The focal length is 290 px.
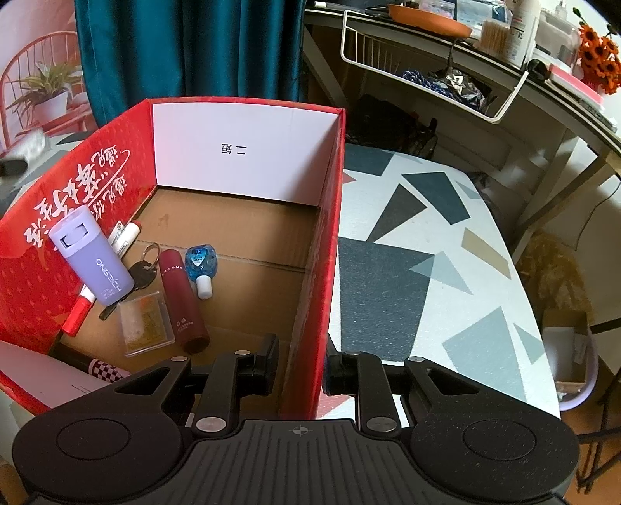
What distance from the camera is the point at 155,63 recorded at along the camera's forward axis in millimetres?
424

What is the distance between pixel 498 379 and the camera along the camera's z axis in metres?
0.230

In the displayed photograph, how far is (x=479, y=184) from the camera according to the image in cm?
92.1

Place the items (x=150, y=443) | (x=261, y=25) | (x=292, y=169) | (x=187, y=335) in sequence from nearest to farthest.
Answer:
(x=150, y=443) → (x=187, y=335) → (x=292, y=169) → (x=261, y=25)

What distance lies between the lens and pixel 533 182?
2.656 ft

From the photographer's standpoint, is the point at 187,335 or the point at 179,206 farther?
the point at 179,206

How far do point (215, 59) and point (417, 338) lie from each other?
0.578 meters

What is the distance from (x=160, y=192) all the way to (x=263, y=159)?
0.150 meters

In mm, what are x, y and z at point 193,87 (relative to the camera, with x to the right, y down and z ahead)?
(-227, -398, 500)

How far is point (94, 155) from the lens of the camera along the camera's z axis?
0.212 meters

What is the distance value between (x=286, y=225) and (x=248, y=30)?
18.71 inches

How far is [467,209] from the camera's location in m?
0.436

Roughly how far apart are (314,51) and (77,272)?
2.413 ft

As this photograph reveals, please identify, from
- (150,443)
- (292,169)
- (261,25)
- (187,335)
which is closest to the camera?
(150,443)

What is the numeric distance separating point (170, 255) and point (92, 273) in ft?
0.255

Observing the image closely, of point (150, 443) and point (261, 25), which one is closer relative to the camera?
point (150, 443)

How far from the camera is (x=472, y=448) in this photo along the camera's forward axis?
0.044 meters

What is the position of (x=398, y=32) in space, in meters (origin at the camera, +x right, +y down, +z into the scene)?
(0.182, -0.437, 0.367)

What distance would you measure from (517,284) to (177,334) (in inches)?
17.06

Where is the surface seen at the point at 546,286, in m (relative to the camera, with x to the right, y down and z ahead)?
(0.914, 0.054, 0.769)

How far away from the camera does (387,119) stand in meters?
0.833

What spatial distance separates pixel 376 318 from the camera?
271 millimetres
